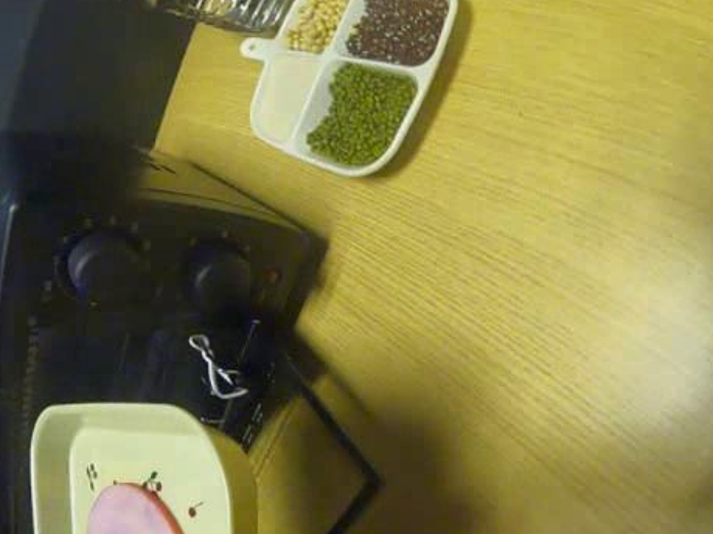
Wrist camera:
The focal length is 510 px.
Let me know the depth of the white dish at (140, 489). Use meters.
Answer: Close to 0.158m.
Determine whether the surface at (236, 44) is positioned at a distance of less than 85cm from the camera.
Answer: Yep.
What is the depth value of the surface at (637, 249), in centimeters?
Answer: It's roughly 19.4cm from the lens.
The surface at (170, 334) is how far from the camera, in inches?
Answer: Roughly 10.7in from the viewpoint.
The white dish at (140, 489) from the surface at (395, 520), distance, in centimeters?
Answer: About 16.7cm.
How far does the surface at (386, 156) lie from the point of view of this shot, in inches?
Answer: 11.0in or so.
